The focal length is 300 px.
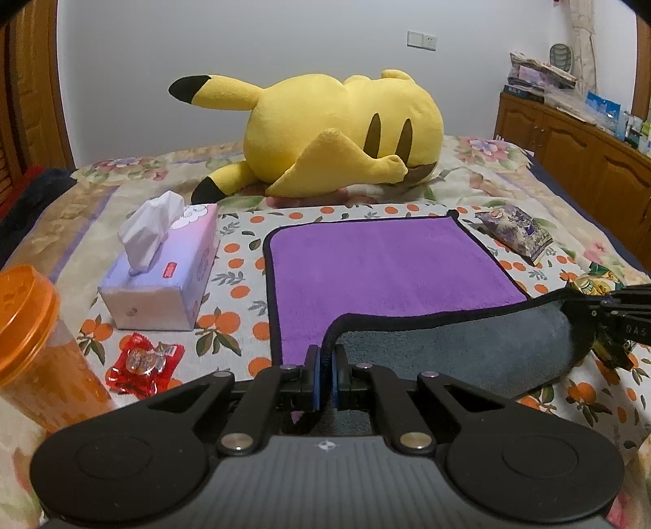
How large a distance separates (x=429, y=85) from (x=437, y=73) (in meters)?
0.091

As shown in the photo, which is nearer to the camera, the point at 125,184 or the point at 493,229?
the point at 493,229

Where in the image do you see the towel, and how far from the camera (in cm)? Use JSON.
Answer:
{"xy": [386, 268], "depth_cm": 33.7}

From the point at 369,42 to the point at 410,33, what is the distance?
241 millimetres

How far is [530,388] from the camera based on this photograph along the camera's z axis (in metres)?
0.206

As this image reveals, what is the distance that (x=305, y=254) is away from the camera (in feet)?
1.153

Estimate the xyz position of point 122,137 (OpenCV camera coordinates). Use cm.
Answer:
(-110.7, -77.2, 121.4)

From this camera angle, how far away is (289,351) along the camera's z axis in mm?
245

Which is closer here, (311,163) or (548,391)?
(548,391)

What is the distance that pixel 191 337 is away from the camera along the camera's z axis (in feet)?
0.830

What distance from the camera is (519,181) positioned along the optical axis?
69.8cm

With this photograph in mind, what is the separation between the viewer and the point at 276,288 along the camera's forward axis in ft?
1.000

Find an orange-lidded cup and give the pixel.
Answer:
[28,337]

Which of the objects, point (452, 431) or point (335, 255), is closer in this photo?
point (452, 431)

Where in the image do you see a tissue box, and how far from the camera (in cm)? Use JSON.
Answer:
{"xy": [171, 268], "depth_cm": 24.0}

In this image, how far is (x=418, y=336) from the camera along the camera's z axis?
18.8 cm

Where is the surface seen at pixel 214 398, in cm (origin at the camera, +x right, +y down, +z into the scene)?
(-3.2, 3.3, 7.7)

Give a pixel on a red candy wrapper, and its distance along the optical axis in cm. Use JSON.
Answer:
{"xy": [143, 361], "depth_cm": 21.2}

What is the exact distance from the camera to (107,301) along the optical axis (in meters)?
0.226

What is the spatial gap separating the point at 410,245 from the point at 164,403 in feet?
1.151

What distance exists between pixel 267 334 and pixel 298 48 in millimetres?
1474

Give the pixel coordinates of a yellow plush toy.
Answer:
(346,130)

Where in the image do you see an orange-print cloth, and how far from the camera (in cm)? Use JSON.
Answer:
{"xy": [240, 280], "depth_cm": 31.9}
